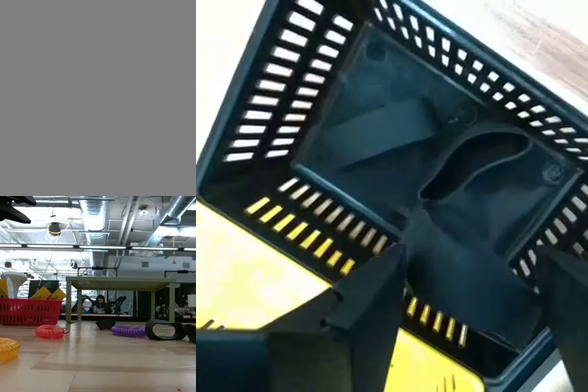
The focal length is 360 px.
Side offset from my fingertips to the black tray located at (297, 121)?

Left: 7.9 cm.

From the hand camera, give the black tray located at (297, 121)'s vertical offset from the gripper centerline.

Up: 3.0 cm.

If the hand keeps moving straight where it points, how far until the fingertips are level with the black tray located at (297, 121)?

7.7 cm.

